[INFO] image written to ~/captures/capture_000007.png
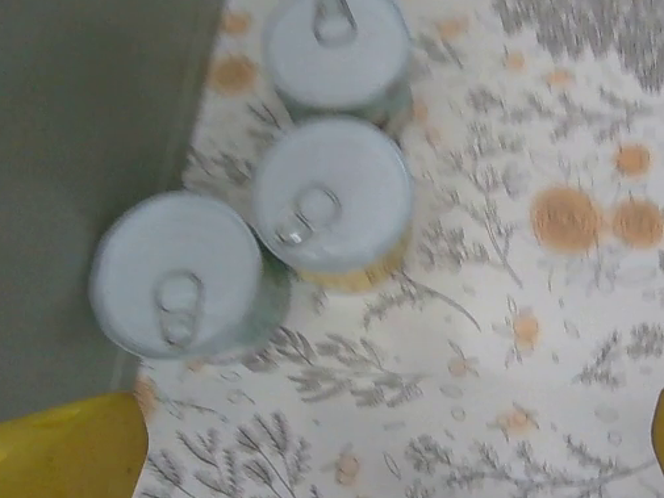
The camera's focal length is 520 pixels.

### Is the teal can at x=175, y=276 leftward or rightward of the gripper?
Left, no doubt.

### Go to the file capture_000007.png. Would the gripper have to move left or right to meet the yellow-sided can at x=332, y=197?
Left, that's it.

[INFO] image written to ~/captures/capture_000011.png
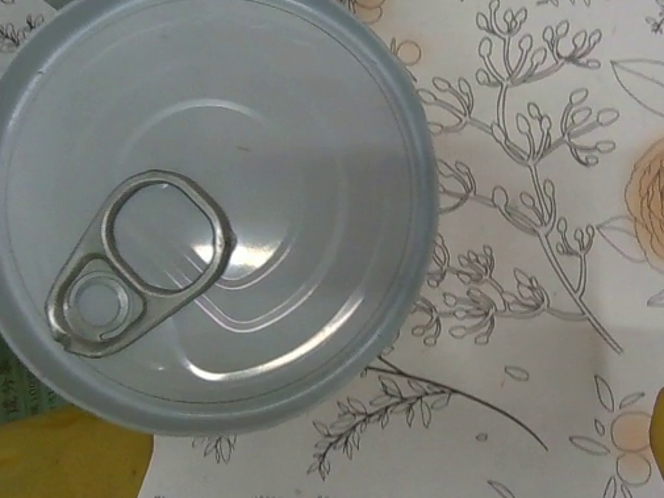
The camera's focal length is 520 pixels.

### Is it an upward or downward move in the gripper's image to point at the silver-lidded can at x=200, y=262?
Camera frame says up.

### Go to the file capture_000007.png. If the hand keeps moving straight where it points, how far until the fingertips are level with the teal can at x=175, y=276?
About 12.4 centimetres, forward only.

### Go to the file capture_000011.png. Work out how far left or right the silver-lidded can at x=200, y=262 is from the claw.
Maybe 3.1 centimetres left.

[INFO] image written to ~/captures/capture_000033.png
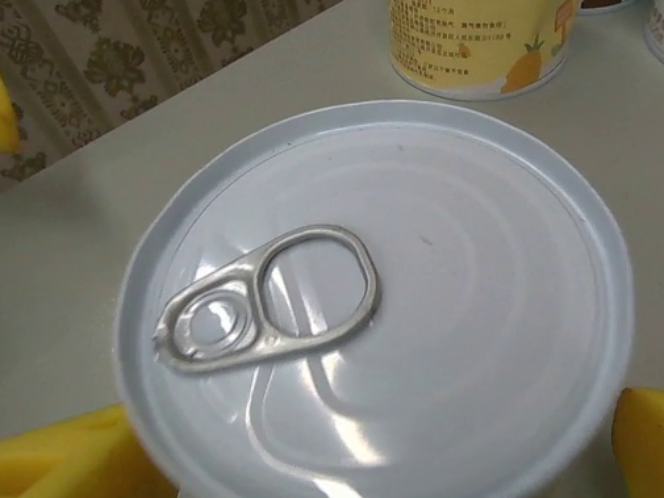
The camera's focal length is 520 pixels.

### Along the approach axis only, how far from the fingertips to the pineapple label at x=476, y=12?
11.1 centimetres ahead.

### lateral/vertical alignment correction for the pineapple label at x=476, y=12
I'd say 2.7 centimetres right and 6.3 centimetres up.

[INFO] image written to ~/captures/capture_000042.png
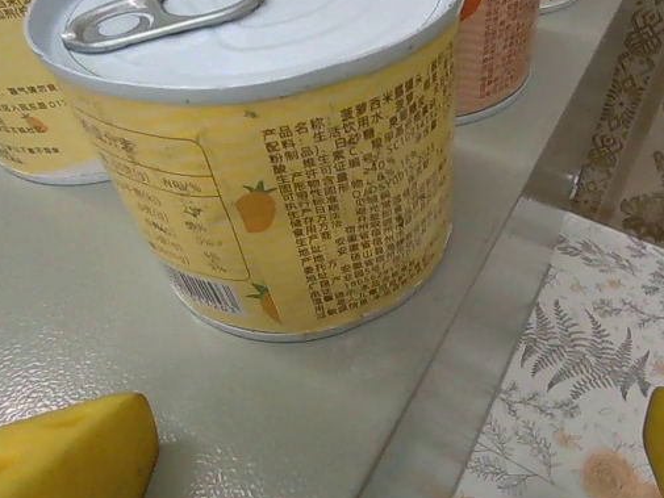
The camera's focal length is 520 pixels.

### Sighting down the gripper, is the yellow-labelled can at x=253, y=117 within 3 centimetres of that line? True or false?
false

